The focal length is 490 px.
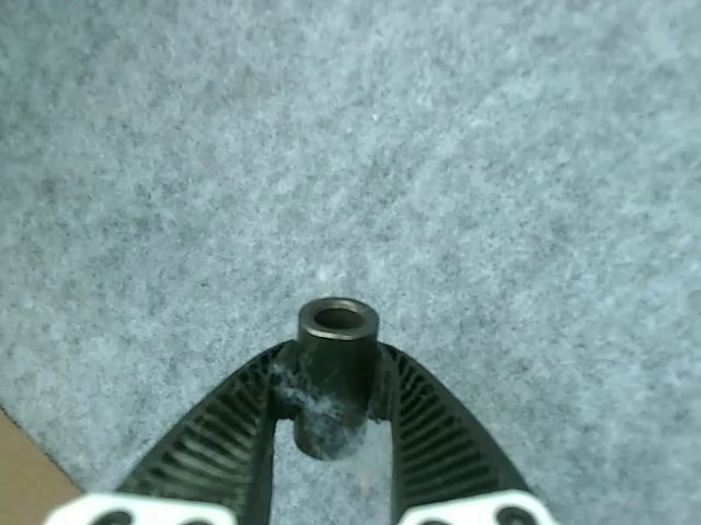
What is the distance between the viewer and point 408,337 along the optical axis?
0.143m

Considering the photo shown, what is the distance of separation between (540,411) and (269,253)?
0.298 feet

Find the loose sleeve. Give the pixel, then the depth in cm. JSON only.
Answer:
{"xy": [333, 389], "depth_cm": 10.3}

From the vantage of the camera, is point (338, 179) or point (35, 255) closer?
point (338, 179)

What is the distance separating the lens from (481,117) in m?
0.134

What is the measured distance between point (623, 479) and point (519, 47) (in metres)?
0.118

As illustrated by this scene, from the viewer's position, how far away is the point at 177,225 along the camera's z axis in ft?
0.531

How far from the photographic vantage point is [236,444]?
0.086 meters

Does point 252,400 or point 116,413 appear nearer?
point 252,400

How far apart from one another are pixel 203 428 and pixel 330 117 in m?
0.094

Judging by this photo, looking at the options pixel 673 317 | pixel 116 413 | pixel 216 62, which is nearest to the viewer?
pixel 673 317

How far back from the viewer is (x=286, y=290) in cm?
15.3

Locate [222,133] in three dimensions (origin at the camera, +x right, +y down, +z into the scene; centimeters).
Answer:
(-4.4, -4.0, 15.5)

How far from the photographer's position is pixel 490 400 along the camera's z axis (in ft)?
0.456

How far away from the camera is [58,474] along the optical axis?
0.599ft

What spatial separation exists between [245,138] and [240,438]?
0.097 m

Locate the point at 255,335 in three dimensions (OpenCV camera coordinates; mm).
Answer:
(-34, 23, 157)

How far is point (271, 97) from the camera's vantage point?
15.0 centimetres
